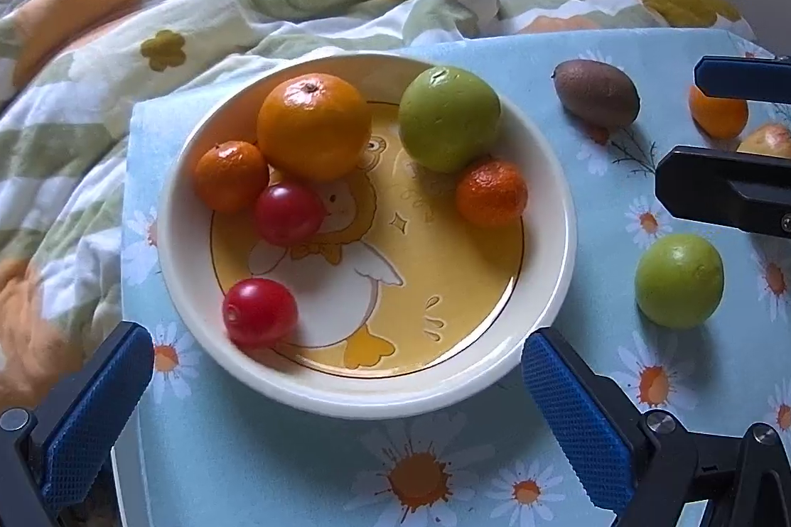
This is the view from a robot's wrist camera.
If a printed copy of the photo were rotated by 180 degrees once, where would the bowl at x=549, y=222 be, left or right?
left
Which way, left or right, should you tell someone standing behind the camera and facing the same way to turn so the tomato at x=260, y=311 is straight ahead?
left
